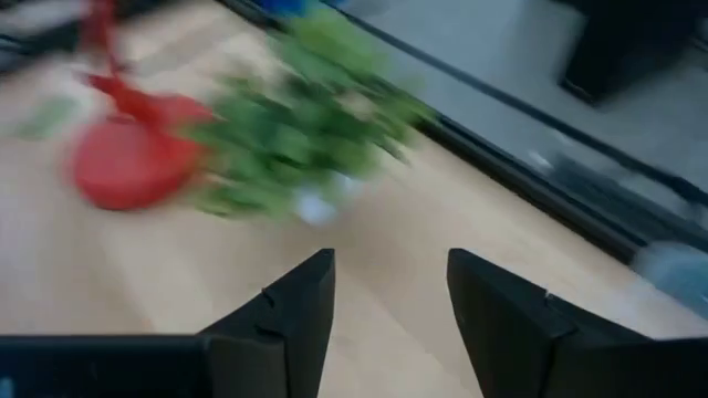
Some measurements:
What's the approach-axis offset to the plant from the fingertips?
About 11 cm
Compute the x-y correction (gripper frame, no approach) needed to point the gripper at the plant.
Left by 4 cm; up by 2 cm
